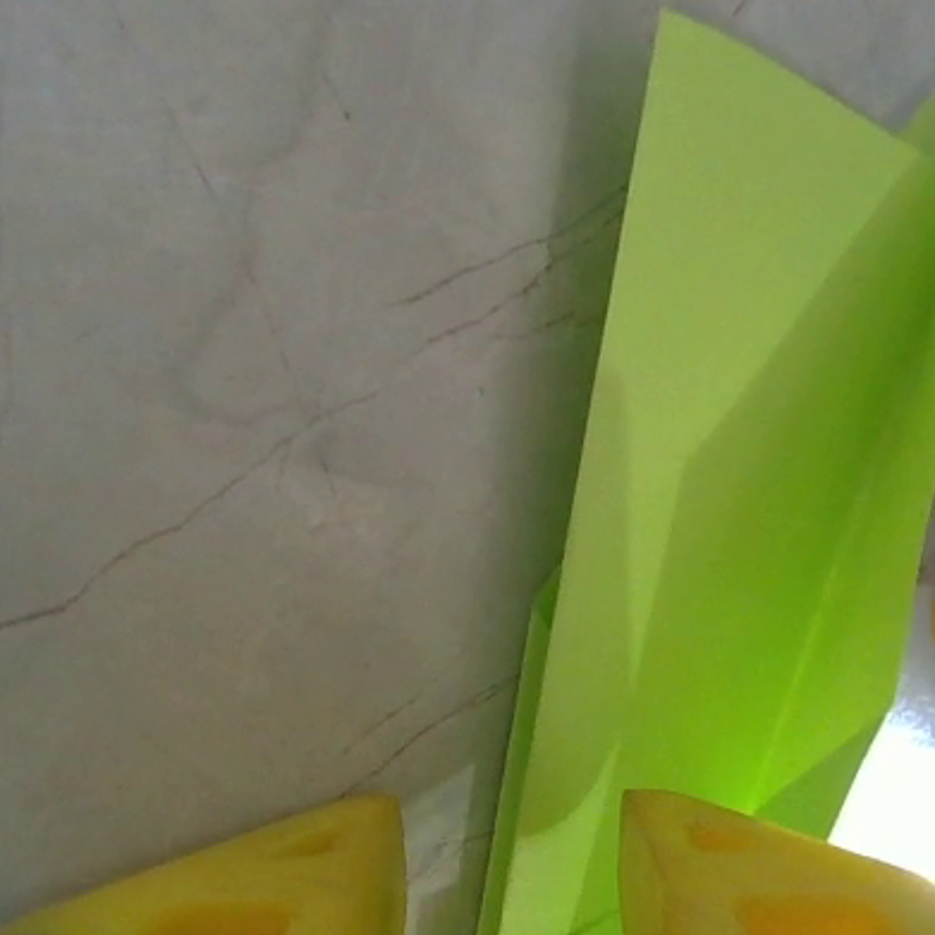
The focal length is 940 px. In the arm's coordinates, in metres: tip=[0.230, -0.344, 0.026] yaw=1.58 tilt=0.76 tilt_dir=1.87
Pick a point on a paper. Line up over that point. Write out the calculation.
Paper: at (797, 261)
Spot straight below the gripper: (452, 804)
Offset right in the picture ≈ 0.051 m
Offset up in the picture ≈ 0.055 m
Picture right, in the arm's axes = (cos(yaw), sin(yaw)) = (cos(1.58), sin(1.58)) = (-0.009, 1.000)
Picture up, in the arm's axes = (-sin(yaw), cos(yaw)) = (-1.000, -0.009)
Move = offset right × picture right + offset up × picture up = 0.051 × (-0.009, 1.000) + 0.055 × (-1.000, -0.009) = (-0.055, 0.051) m
Goal = tip + move = (0.230, -0.344) + (-0.055, 0.051) = (0.175, -0.293) m
Distance to move = √((-0.055)² + 0.051²) = 0.075 m
Lined up before moving (within 0.02 m)? 0.075 ≥ 0.02, so no
